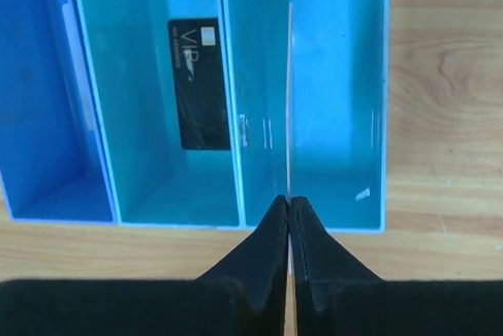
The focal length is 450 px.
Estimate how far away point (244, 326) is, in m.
0.040
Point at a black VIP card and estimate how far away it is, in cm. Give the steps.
Position in the image: (198, 84)
Edges: (192, 19), (206, 149)
Size in the image = √((206 − 192)² + (149 − 19)²) = 131 px
Real size ≈ 8.4 cm
Distance = focal length × real size ÷ size in the image = 450 × 8.4 ÷ 131 = 28.9 cm
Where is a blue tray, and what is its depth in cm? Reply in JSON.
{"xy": [3, 73], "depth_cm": 26.0}
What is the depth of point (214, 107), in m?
0.293
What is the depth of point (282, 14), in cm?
27.0
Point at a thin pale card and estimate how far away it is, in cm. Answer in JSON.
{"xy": [289, 84], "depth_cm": 28.1}
